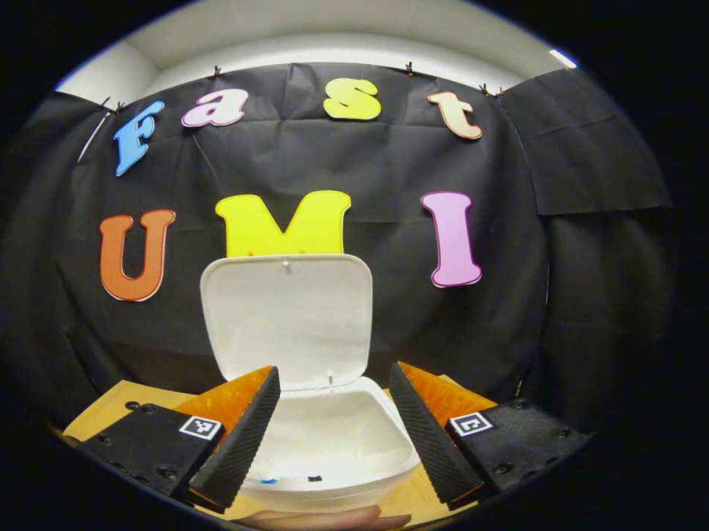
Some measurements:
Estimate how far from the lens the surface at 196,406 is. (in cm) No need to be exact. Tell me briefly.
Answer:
7 cm, roughly.
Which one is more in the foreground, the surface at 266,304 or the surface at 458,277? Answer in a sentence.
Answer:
The surface at 266,304 sits closer.
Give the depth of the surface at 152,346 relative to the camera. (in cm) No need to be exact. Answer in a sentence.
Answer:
It's about 44 cm away.
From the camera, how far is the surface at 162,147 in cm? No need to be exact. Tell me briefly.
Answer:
Approximately 45 cm.
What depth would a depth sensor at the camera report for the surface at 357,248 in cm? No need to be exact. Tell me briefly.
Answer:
61 cm.
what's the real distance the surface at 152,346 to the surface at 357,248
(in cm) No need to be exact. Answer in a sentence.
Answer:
I'd say 66 cm.
